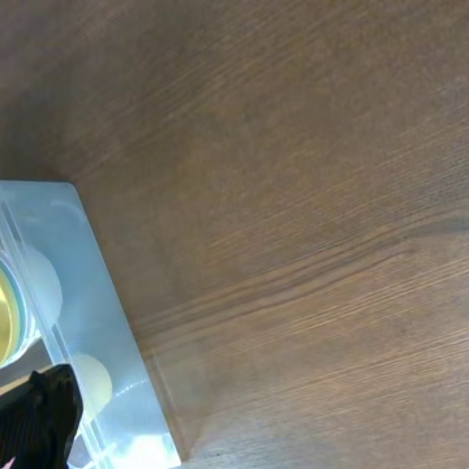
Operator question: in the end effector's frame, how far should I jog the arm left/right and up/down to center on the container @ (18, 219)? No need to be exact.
left 19 cm, then down 5 cm
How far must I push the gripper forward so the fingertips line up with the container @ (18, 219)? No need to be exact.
21 cm
